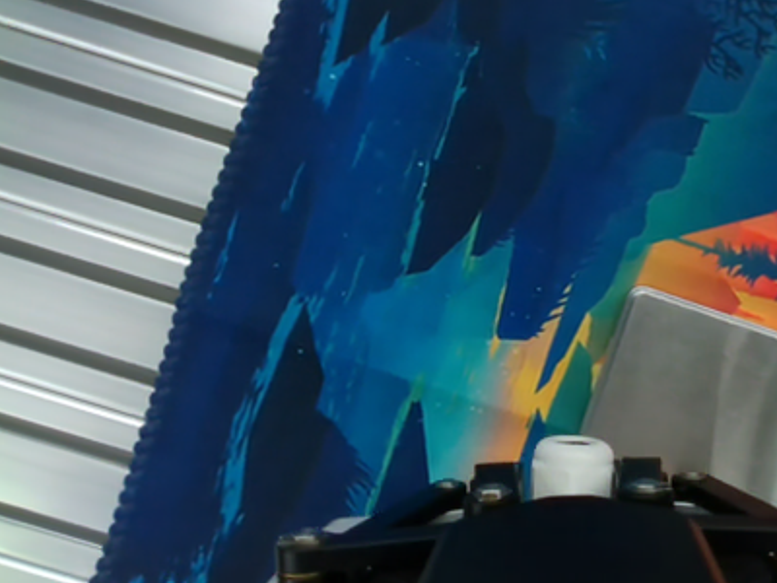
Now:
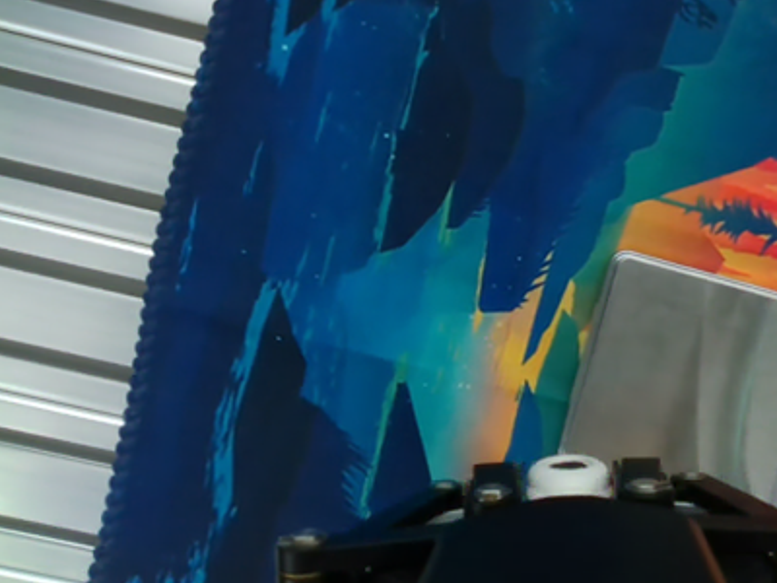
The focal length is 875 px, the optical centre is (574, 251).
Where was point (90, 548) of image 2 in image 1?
[101, 547]
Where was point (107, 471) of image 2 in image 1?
[123, 470]
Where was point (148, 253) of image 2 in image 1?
[185, 262]
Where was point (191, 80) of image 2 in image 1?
[242, 103]
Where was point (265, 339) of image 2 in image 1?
[287, 351]
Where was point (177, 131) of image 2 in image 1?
[225, 148]
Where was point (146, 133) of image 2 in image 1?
[197, 149]
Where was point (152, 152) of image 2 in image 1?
[200, 168]
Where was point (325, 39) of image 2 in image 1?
[370, 71]
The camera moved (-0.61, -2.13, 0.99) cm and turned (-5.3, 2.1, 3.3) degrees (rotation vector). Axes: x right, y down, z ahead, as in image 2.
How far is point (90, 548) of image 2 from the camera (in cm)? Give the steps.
Match in image 1: (101, 547)
Lens distortion: small
Corrected for the turn = (101, 547) rotated by (5.3, -2.1, -3.3) degrees = (88, 491)
Shift in y = 491 − 548 = -57 px
Pixels from centre = 491 − 251 = 240 px
Depth = (focal length × move down − pixels from centre × move ahead) / shift = (875 × (-2.13) − 240 × 0.99) / (-57) = (-1863.75 − 237.6) / (-57) = -2101.35 / (-57) = 36.9 cm
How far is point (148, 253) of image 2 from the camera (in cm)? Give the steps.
Match in image 1: (185, 262)
Lens distortion: small
Corrected for the turn = (185, 262) rotated by (5.3, -2.1, -3.3) degrees = (144, 204)
Shift in y = 204 − 253 = -49 px
Pixels from centre = 204 − 251 = -47 px
Depth = (focal length × move down − pixels from centre × move ahead) / shift = (875 × (-2.13) − (-47) × 0.99) / (-49) = (-1863.75 − (-46.53)) / (-49) = -1817.22 / (-49) = 37.1 cm
